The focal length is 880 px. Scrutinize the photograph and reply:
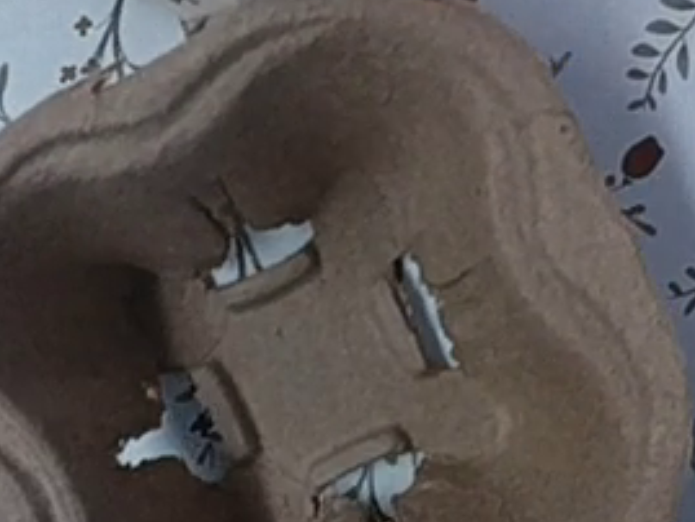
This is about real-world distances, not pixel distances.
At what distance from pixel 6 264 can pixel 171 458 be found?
0.04 m

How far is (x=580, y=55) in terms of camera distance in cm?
16.5

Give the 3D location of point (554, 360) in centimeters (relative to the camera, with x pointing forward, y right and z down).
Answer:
(12.6, 3.0, 1.5)

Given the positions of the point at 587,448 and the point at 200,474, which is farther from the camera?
the point at 200,474

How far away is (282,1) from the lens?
122 millimetres

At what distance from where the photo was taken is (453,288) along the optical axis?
5.73 inches

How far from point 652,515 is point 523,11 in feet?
0.33

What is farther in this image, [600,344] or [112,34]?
[112,34]

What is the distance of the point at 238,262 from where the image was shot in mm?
159

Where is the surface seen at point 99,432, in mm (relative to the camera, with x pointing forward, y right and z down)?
(136, -40, 27)

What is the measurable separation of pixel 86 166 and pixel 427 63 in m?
0.05

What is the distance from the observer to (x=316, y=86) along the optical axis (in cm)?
13.0

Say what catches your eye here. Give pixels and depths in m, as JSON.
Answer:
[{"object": "brown cup carrier", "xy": [298, 370], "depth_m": 0.157}]

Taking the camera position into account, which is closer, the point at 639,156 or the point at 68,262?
the point at 68,262

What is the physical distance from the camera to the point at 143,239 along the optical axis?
144mm

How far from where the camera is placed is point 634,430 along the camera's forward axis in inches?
4.56

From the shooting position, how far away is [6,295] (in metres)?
0.13

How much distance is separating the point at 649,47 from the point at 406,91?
64mm
